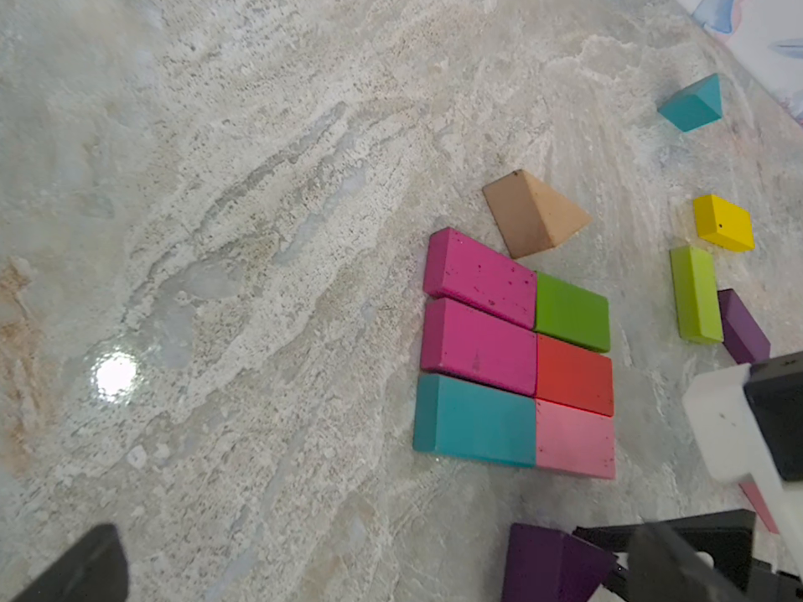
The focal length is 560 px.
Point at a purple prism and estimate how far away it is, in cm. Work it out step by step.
Position in the image: (557, 568)
Edge pixels: (504, 578), (595, 590)
Apparent span = sqrt((595 - 504)**2 + (590 - 578)**2) = 92 px
Actual span ~ 3.7 cm
Depth = focal length * actual span / apparent span = 560 * 3.7 / 92 = 22.5 cm
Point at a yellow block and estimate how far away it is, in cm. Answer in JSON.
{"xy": [720, 219], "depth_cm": 42.7}
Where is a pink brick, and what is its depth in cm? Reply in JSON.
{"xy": [474, 274], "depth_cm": 26.3}
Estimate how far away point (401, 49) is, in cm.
29.4
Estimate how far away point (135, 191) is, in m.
0.199
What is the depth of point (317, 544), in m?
0.206
